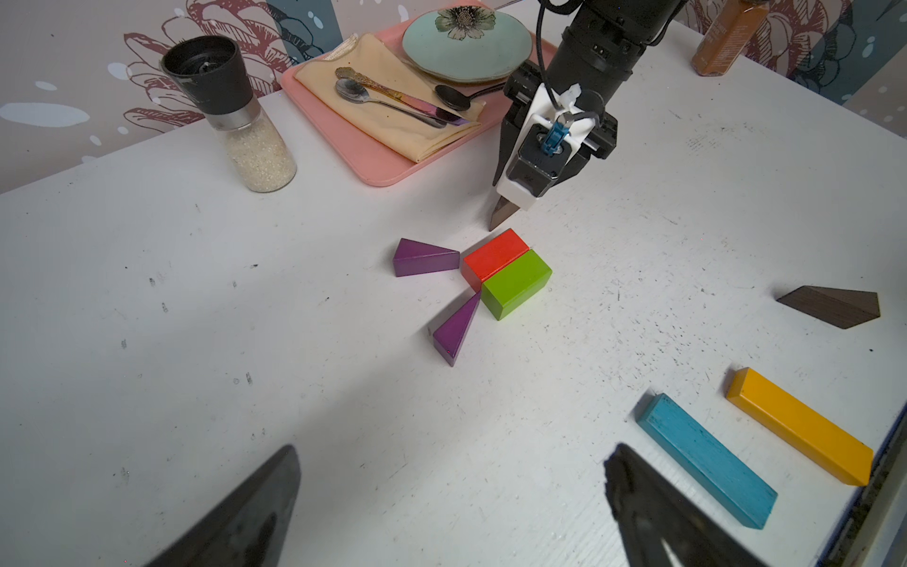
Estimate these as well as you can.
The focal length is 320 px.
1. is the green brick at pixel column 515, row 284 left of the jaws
no
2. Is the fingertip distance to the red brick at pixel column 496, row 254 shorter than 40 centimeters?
yes
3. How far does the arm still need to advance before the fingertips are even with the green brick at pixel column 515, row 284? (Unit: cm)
19.0 centimeters
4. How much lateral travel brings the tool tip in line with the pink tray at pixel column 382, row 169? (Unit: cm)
left by 8.3 centimeters
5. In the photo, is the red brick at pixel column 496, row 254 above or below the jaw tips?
above
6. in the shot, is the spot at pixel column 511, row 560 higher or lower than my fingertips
lower
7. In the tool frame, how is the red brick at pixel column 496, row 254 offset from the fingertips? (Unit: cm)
right by 4.2 centimeters, then down by 3.1 centimeters, then forward by 21.6 centimeters
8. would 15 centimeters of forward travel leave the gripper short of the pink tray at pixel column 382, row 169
yes
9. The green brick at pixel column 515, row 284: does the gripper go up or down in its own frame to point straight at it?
down
